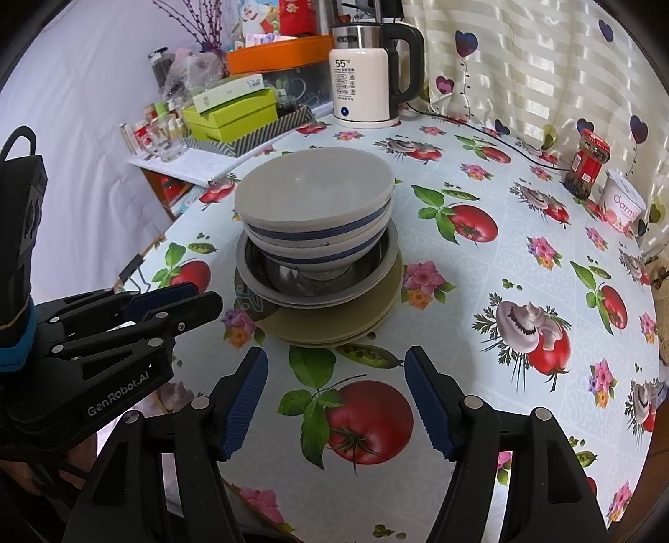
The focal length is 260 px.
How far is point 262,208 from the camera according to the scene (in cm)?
16.1

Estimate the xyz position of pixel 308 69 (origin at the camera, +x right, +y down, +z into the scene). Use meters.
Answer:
(-0.066, -0.553, 0.487)

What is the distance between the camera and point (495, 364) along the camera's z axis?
0.597 ft

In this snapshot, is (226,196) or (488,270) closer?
(488,270)

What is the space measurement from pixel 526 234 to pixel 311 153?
0.278 metres

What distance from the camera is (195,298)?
0.454 ft

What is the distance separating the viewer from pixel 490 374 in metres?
0.178

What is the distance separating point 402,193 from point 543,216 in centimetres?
22.2

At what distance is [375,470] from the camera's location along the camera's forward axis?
150mm

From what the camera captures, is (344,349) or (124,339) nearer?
(124,339)

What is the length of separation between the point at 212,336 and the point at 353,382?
141 mm

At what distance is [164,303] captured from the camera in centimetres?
14.2

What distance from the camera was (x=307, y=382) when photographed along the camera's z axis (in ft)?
0.640

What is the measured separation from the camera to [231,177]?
38.5cm

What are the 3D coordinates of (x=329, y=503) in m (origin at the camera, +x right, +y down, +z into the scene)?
(-0.004, 0.160, 0.137)

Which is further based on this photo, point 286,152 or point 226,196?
point 286,152

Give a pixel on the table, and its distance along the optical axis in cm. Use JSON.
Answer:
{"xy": [481, 293], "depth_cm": 22.2}

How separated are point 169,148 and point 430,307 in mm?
707
